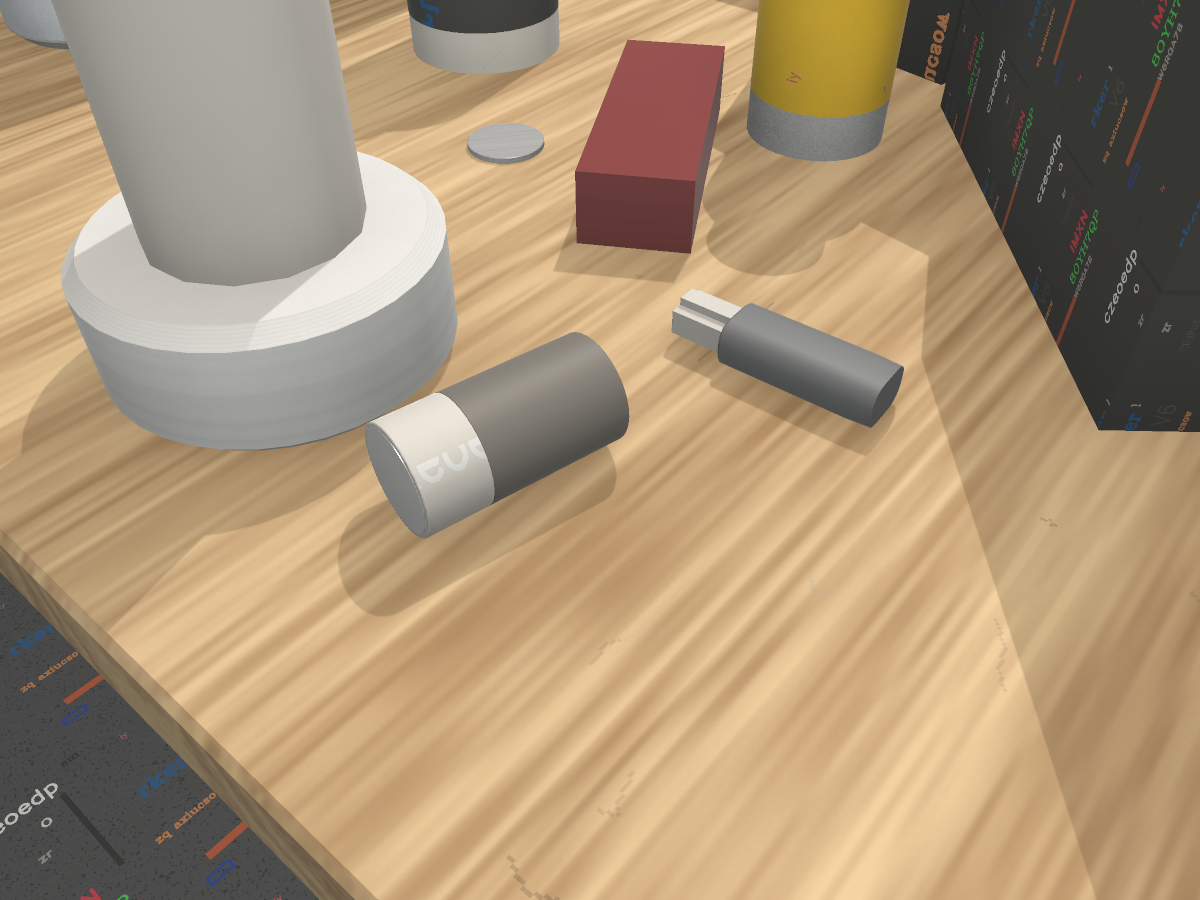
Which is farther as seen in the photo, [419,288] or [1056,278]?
[1056,278]

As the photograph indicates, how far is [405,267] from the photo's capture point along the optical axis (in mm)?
221

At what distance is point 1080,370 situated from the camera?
0.24 m

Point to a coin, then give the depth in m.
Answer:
(505,143), 0.332 m

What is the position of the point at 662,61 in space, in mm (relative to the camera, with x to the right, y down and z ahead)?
(20, -127, 329)

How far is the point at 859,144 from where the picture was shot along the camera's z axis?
32.6cm

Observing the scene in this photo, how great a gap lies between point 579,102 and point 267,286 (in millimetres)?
182

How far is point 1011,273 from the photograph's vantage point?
27.9 cm

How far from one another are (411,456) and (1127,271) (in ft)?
0.52

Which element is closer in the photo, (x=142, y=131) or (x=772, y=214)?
(x=142, y=131)

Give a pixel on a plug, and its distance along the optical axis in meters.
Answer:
[791, 356], 0.234 meters

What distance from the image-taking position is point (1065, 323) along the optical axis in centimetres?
25.0

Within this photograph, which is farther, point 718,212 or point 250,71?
point 718,212

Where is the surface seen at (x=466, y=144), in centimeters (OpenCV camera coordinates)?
(-4.5, -10.2, 33.6)

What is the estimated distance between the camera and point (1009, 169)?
11.36 inches

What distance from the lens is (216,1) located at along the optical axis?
177 millimetres

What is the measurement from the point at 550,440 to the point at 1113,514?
120 mm

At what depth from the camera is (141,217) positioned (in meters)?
0.21

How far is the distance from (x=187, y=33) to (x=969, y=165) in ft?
0.79
